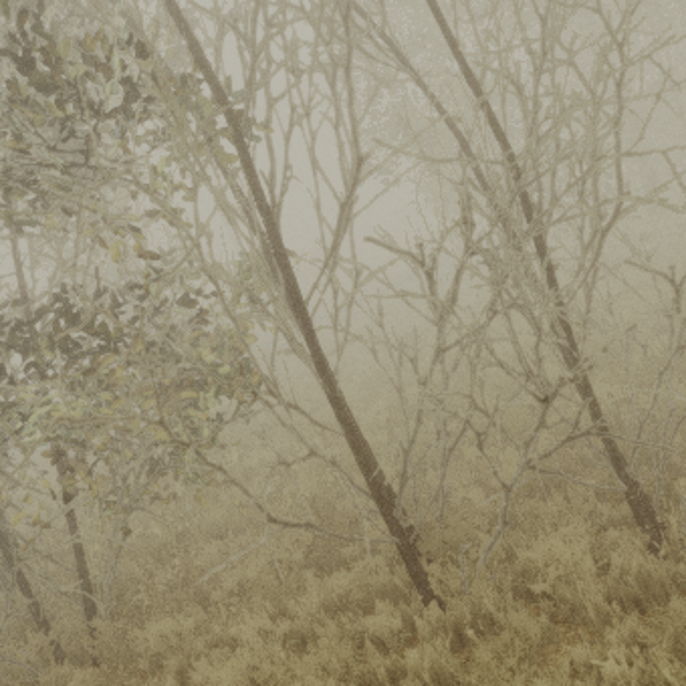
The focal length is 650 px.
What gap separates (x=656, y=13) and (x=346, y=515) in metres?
14.4

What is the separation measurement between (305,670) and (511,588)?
1.99 meters

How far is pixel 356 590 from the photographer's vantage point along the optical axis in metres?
6.36

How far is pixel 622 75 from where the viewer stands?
201 inches

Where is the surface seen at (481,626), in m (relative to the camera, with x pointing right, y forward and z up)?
(1.01, 5.15, -2.18)

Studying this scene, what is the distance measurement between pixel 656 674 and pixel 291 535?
13.3 ft

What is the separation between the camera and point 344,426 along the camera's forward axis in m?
5.53

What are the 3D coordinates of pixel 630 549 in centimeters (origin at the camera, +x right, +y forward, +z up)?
(214, 533, -159)

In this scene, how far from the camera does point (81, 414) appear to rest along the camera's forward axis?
19.9ft

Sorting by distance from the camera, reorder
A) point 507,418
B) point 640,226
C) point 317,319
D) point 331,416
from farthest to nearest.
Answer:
1. point 317,319
2. point 640,226
3. point 331,416
4. point 507,418

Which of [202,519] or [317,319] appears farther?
[317,319]

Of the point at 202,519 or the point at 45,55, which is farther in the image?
the point at 202,519

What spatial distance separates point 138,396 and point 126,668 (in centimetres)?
306

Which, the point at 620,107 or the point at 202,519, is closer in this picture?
the point at 620,107

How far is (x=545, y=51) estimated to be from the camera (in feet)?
17.3

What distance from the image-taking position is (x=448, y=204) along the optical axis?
882 inches

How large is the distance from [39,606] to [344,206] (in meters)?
5.66

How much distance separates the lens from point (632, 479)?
6.18 m

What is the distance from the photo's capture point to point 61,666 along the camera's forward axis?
6.73m

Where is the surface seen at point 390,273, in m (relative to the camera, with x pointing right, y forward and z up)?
(2.11, 33.82, 3.56)

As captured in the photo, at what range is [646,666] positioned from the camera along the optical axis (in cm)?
437

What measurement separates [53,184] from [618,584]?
19.0 feet

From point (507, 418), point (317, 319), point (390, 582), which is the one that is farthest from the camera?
point (317, 319)
